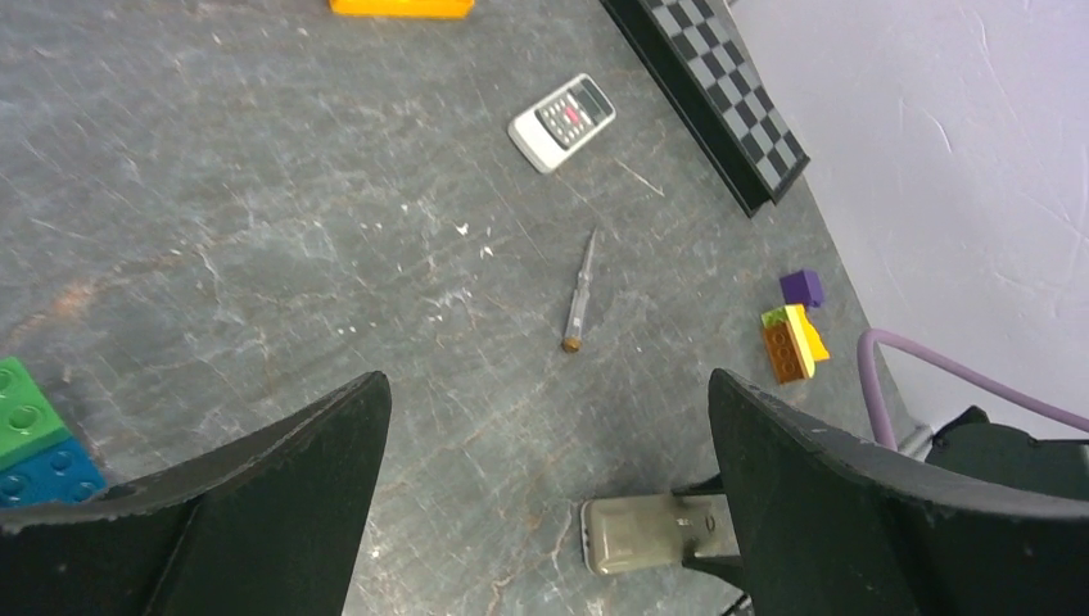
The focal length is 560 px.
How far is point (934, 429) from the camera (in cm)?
76.5
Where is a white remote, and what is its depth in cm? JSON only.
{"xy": [557, 125], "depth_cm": 49.6}
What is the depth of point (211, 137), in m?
0.332
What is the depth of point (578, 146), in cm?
50.5
